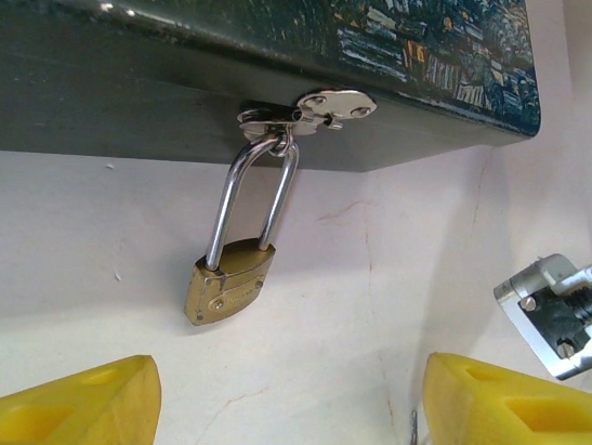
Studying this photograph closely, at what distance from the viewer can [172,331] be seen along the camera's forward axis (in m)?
0.15

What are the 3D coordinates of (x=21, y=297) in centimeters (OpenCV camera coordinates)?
(-7.8, 2.1, 11.7)

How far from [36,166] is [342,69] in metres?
0.09

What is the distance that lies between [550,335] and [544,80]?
0.41m

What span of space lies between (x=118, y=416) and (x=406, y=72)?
9.9 centimetres

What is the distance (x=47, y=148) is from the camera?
0.392 feet

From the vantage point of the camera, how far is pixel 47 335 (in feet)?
0.40

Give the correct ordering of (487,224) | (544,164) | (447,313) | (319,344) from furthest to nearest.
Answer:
(544,164), (487,224), (447,313), (319,344)

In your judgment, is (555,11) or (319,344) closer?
(319,344)

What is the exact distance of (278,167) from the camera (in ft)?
0.61

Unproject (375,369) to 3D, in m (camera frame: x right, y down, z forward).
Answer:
(0.041, 0.076, 0.221)

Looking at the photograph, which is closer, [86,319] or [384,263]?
[86,319]

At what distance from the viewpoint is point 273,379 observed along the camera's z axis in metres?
0.17

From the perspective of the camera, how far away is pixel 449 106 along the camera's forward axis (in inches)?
4.79

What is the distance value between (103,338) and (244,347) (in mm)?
55

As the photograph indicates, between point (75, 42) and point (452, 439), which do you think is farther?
point (452, 439)

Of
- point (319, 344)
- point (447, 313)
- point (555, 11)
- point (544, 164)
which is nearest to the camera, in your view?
point (319, 344)

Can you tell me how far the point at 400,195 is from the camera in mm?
254

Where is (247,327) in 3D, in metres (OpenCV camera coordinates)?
(-0.019, 0.042, 0.169)

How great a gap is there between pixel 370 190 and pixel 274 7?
0.537 feet

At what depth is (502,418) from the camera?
64 mm

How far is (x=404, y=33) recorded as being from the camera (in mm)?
109

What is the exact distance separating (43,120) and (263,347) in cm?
11.7
